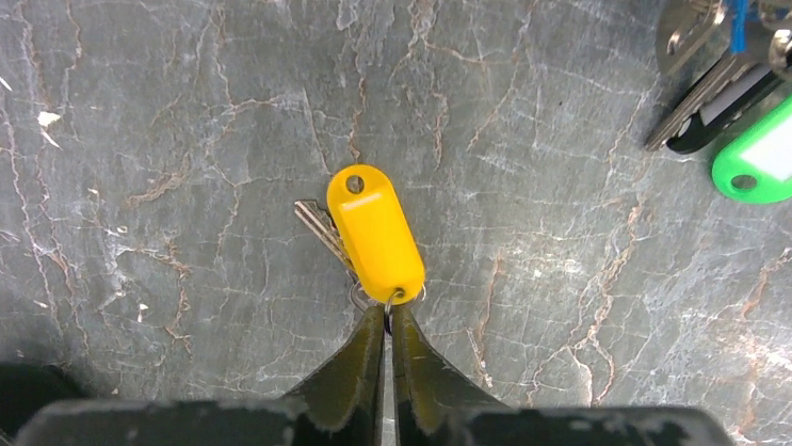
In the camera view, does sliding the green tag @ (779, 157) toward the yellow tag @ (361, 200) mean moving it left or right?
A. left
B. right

A.

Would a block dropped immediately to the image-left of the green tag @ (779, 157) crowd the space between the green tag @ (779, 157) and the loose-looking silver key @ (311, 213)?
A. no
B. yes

B.

